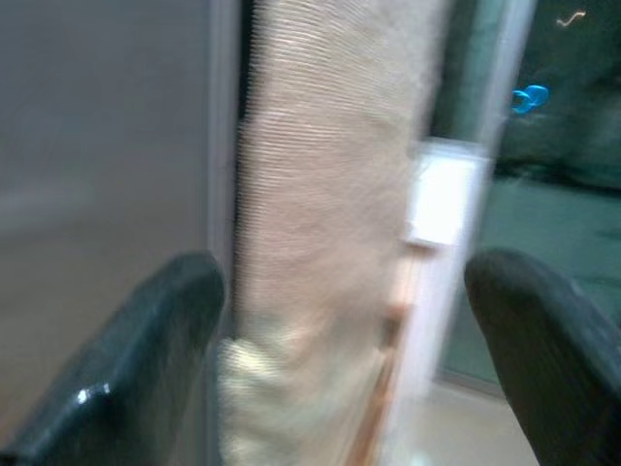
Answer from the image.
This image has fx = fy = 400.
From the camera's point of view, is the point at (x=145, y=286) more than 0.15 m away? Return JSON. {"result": false}
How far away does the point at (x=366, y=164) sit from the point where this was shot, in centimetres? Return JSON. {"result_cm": 22.2}
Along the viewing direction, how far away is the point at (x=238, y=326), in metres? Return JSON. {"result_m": 0.191}
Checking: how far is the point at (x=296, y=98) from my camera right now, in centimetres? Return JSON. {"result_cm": 16.0}
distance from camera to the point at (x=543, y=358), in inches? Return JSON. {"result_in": 2.7}
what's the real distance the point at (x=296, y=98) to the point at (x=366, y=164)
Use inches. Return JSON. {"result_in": 2.9}
